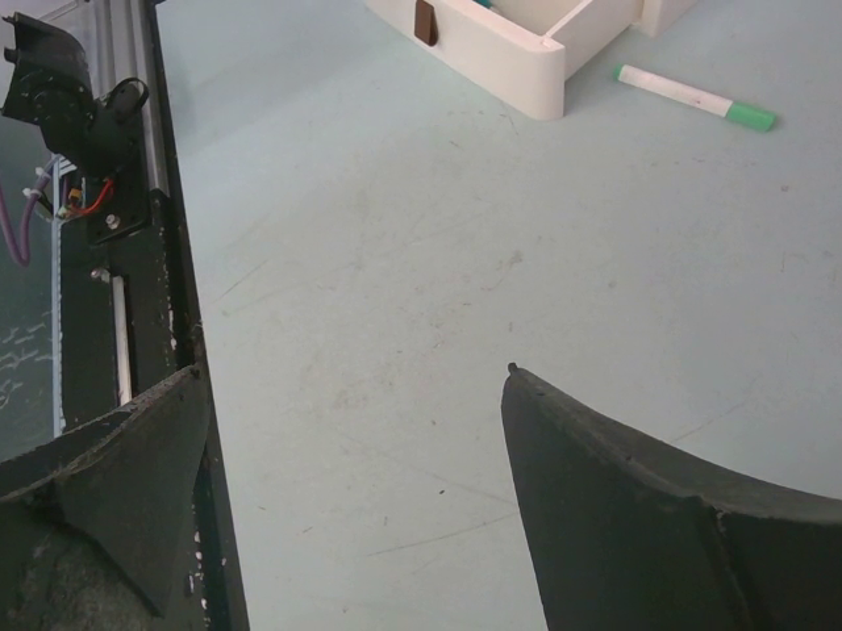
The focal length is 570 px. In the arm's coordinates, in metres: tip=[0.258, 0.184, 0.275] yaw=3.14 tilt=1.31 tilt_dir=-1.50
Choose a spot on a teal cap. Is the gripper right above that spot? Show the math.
Teal cap: at (747, 115)
Going straight down, the gripper lands at: (467, 490)
Gap right in the image ≈ 0.227 m
Gap up in the image ≈ 0.254 m
Image right, in the arm's axes = (cos(yaw), sin(yaw)) = (cos(3.14), sin(3.14)) = (-1.000, 0.002)
Image up, in the arm's axes = (-sin(yaw), cos(yaw)) = (-0.002, -1.000)
Move = gap right × image right + gap up × image up = 0.227 × (-1.000, 0.002) + 0.254 × (-0.002, -1.000) = (-0.228, -0.254) m
New position = tip + move = (0.258, 0.184) + (-0.228, -0.254) = (0.030, -0.070) m
Length of the move = √((-0.228)² + (-0.254)²) = 0.341 m
Lined up (within 0.02 m)? 0.341 ≥ 0.02, so no
